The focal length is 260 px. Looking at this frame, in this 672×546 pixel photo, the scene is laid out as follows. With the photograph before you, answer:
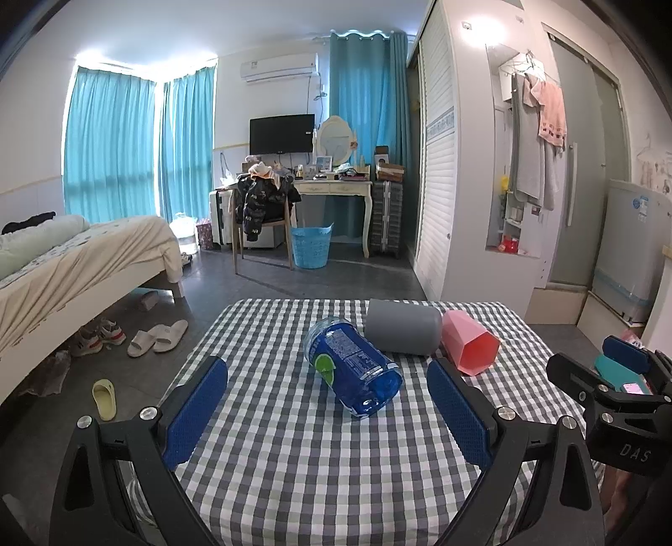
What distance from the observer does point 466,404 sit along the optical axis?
0.072m

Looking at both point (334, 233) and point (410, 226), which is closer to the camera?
point (410, 226)

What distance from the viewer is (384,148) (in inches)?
91.07

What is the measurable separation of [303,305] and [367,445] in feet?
0.971

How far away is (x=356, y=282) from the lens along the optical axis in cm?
188.0

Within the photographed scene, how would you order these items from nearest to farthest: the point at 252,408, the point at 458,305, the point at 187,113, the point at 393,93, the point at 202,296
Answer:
the point at 252,408 → the point at 458,305 → the point at 202,296 → the point at 393,93 → the point at 187,113

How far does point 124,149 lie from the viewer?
6.852 feet

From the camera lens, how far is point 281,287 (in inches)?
70.58

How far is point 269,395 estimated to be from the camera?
274mm

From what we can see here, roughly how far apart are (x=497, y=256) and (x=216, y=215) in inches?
100.14

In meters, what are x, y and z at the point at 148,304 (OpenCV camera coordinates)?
(-1.185, 0.114, 1.421)

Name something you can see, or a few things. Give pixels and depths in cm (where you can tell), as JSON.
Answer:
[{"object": "bed", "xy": [84, 261]}, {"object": "blue label", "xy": [353, 370], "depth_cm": 23.6}, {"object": "blue basket", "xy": [311, 248], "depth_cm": 203.5}, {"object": "checked tablecloth", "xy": [294, 462], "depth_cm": 19.6}]

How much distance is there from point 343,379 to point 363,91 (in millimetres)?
2861

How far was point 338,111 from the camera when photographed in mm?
2238

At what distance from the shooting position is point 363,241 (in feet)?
7.704

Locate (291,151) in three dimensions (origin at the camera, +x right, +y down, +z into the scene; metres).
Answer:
(-0.369, -1.432, 2.436)

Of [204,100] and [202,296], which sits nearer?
[202,296]
